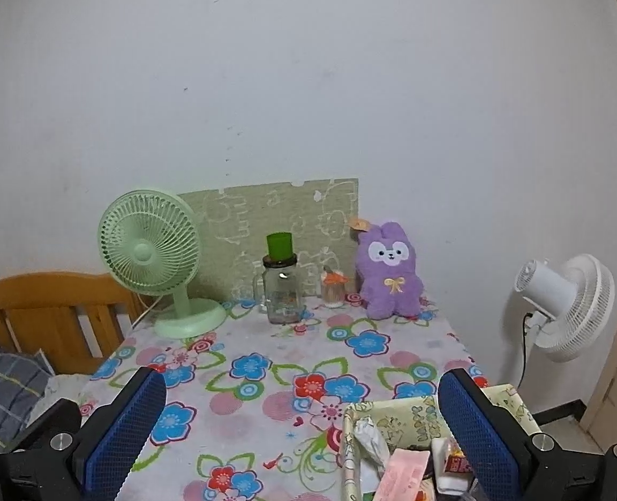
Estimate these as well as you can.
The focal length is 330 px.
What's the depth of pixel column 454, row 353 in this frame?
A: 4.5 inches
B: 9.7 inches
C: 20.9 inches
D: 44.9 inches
C
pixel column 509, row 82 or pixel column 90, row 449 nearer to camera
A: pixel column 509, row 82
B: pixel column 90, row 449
B
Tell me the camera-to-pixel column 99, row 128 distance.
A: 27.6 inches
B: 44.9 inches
A
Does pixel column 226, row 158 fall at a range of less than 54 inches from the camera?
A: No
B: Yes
B
